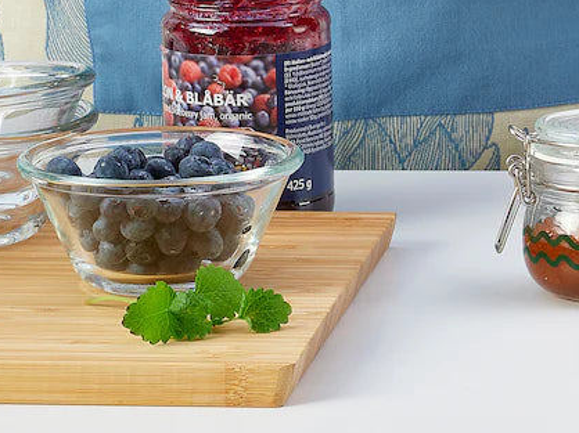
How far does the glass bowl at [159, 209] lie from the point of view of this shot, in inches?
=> Looks like 42.8 inches.
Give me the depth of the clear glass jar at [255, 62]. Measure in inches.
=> 46.7 inches from the camera.
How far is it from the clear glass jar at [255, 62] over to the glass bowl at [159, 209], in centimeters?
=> About 11.5 centimeters apart.
